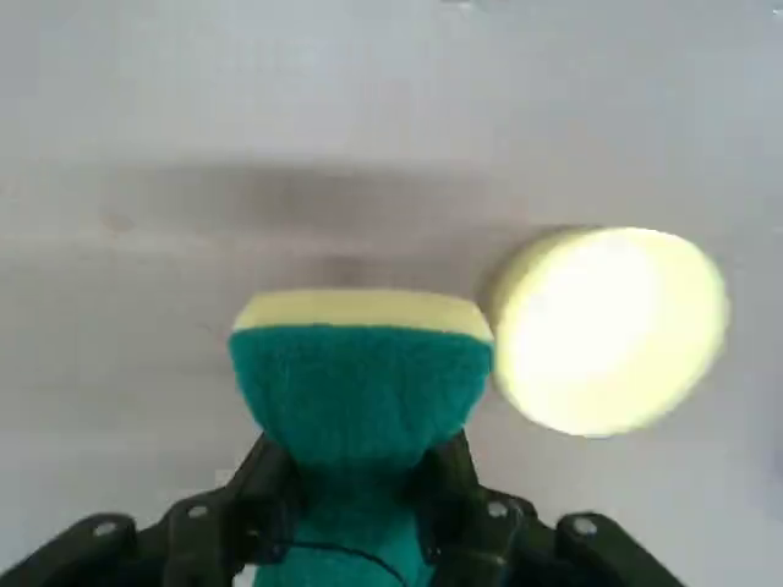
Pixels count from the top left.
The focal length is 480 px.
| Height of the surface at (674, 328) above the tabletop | 0.032 m |
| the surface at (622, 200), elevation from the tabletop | 0.000 m |
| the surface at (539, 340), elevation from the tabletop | 0.016 m |
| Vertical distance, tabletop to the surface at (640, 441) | 0.000 m |
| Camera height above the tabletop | 0.241 m |
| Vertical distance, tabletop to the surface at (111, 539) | 0.168 m |
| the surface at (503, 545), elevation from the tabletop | 0.180 m |
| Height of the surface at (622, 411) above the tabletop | 0.040 m |
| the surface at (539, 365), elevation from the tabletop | 0.023 m |
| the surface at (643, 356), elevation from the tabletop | 0.026 m |
